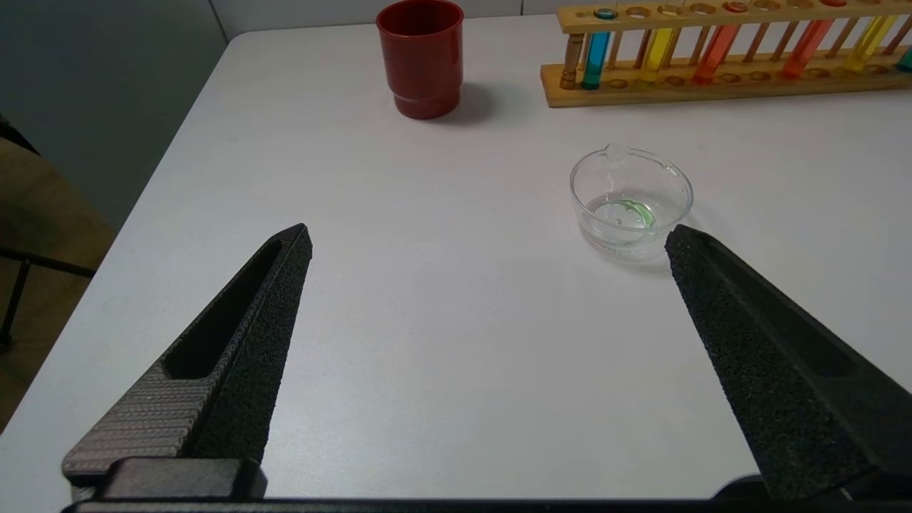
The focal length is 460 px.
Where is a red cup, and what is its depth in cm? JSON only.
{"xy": [419, 23], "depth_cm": 46.4}
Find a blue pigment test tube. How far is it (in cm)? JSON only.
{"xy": [600, 40], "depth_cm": 42.8}
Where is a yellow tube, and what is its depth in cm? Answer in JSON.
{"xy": [869, 41], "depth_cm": 45.0}
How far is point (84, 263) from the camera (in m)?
1.420
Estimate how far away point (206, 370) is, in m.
0.078
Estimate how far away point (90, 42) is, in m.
0.641
